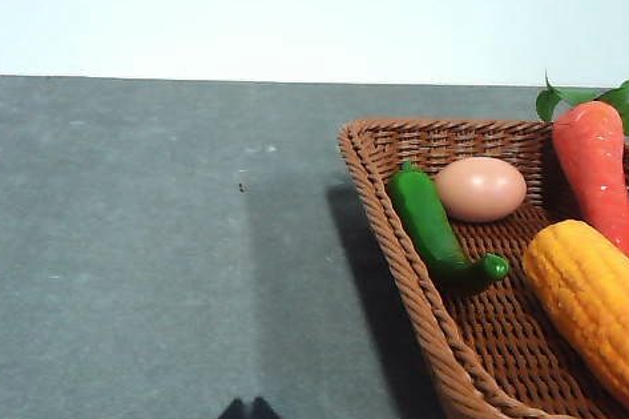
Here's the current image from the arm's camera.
Which direction on screen, down or up, brings the corn to the green pepper?
=> up
The corn: which way does the brown wicker basket at x=419, y=310 have to move to get there, right or left?
=> right
To get the green pepper over to the corn, would it have to go right or left in the image?
=> right
So the gripper opens to 0.97 inches. Is the peach-brown egg too wide for it?
=> Yes.
i need to know: does the peach-brown egg go farther from the camera or closer to the camera when it's moved to the brown wicker basket at x=419, y=310?
=> closer
Considering only the image's vertical axis, to reach the peach-brown egg, which way does the brown wicker basket at x=419, y=310 need to move?
=> up
Which direction must the peach-brown egg be moved, horizontally, to be centred in the photograph?
=> left
